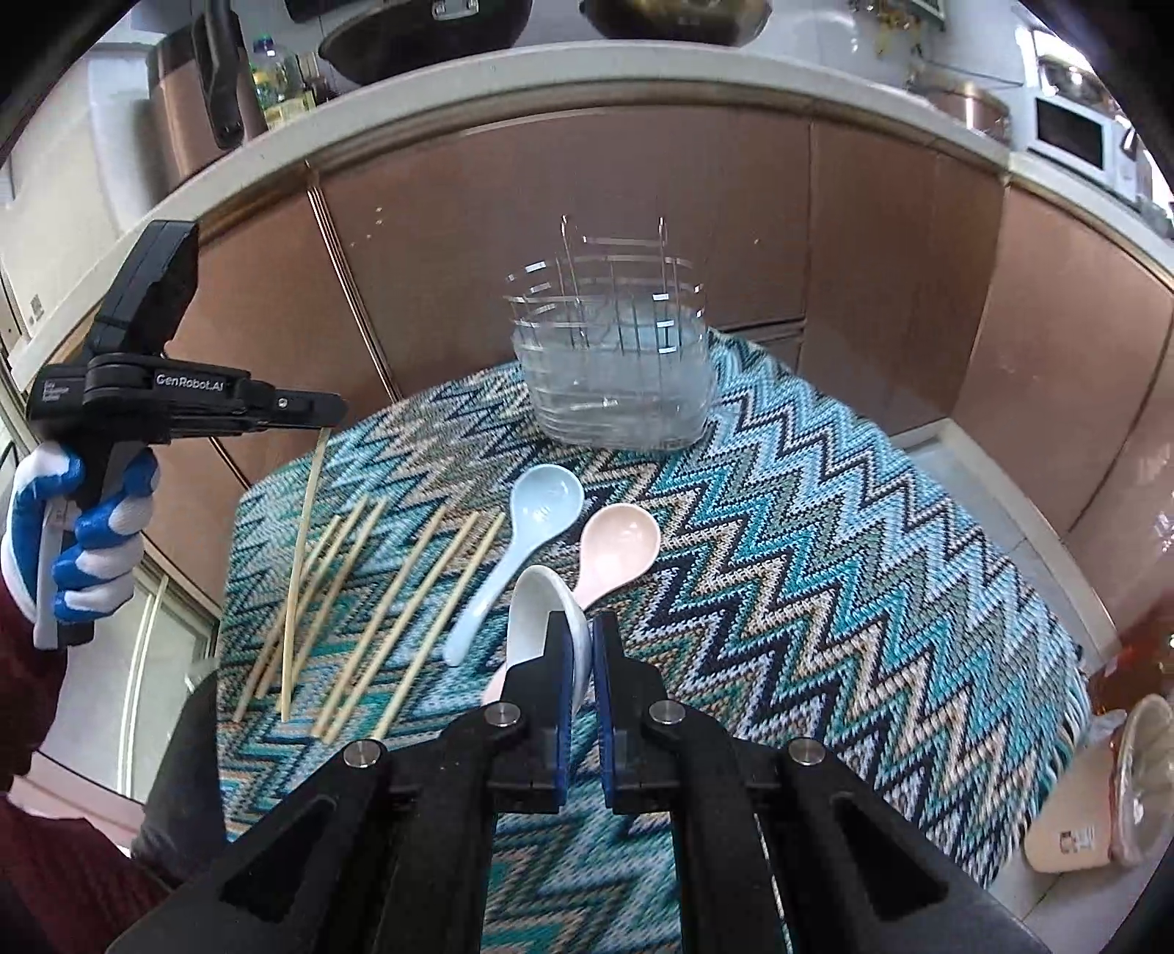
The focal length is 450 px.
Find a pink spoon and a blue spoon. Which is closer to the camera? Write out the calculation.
Pink spoon: at (616, 550), depth ≈ 27.5 cm
Blue spoon: at (529, 528), depth ≈ 30.4 cm
Comparison: 27.5 < 30.4
Answer: pink spoon
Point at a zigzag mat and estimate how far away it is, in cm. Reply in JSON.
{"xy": [806, 573], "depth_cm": 25.9}
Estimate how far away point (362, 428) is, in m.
0.43
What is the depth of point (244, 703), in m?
0.24
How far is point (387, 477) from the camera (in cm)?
37.6
